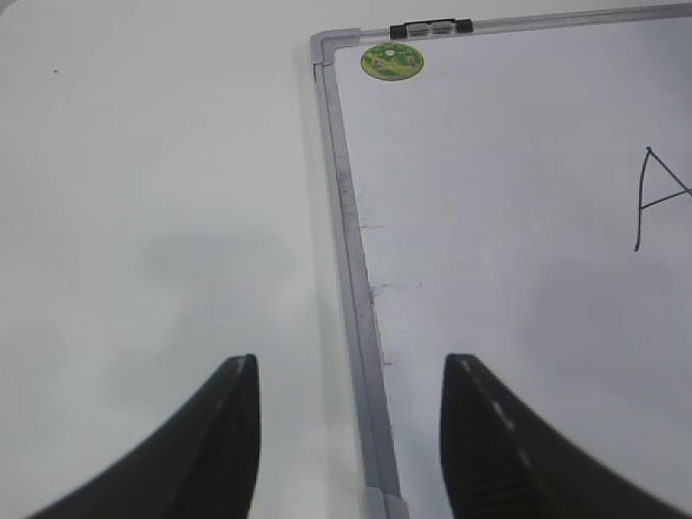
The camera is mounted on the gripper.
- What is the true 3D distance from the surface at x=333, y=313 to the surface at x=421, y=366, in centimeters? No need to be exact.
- Between the surface at x=333, y=313 and the surface at x=421, y=366, the distance is 6 cm.
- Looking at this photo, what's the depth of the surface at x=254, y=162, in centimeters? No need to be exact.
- The surface at x=254, y=162 appears at a camera distance of 43 cm.
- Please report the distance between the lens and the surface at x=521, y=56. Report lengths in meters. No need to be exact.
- The camera is separated from the surface at x=521, y=56 by 0.50 m.
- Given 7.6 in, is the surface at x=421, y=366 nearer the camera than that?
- no
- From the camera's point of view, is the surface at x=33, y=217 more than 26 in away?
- no
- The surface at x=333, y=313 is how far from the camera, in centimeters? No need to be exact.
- The camera sees the surface at x=333, y=313 at a depth of 35 cm.
